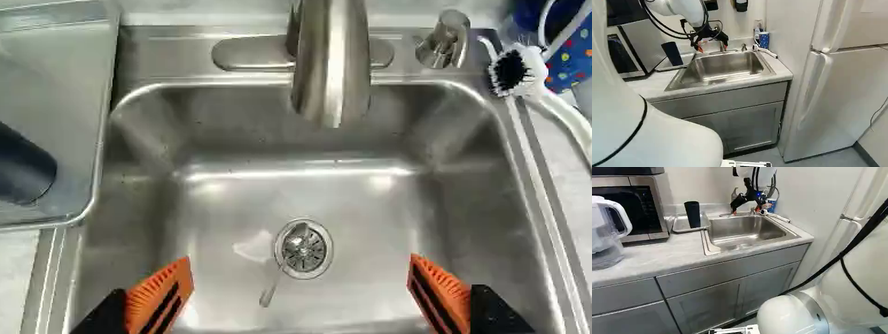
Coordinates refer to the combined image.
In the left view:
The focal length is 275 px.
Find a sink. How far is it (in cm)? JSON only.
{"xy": [435, 181], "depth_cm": 52.5}
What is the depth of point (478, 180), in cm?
42.0
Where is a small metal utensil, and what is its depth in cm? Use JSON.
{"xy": [285, 265], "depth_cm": 51.3}
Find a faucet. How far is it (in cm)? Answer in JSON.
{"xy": [333, 37], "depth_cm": 15.7}
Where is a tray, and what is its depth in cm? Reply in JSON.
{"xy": [41, 86], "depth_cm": 36.0}
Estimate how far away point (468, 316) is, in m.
0.120
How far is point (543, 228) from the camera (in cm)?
33.7
